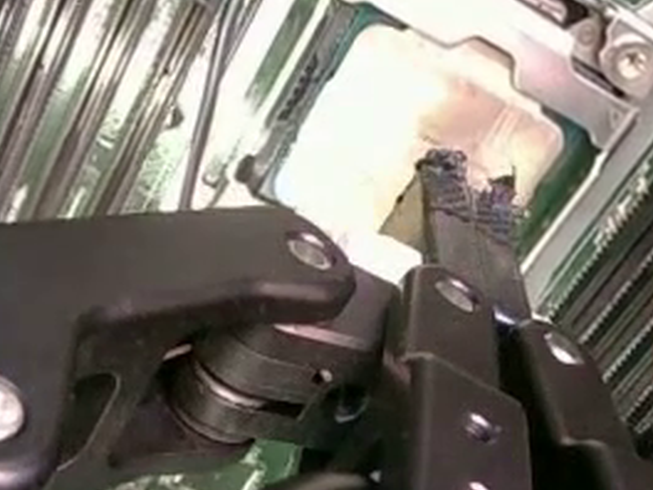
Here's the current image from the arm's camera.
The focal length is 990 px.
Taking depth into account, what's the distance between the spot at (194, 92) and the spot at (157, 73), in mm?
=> 7 mm
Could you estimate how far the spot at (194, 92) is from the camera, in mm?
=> 182 mm
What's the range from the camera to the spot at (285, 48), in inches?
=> 6.9 in
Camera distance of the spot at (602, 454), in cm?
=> 9.9 cm
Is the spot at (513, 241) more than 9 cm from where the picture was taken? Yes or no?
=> yes
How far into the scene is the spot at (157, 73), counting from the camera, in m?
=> 0.180 m
